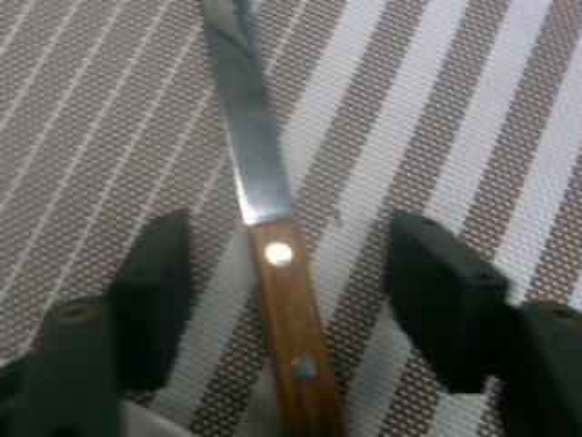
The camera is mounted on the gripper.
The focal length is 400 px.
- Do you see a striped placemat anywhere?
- yes
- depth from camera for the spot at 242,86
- around 11.3 centimetres
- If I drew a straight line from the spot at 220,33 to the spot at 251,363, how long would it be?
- around 9.5 centimetres
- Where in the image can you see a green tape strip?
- I don't see a green tape strip.
